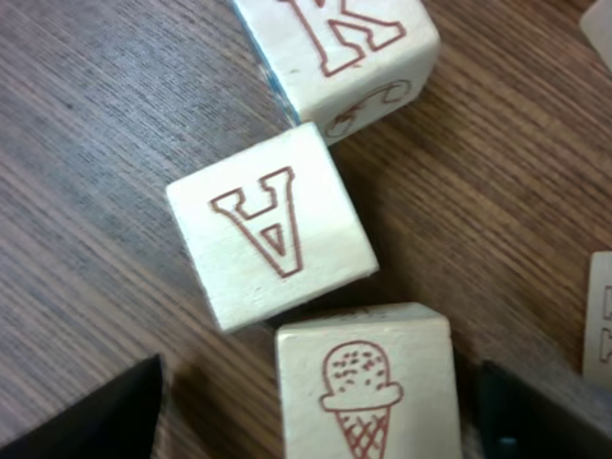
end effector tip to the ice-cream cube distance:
0.026m
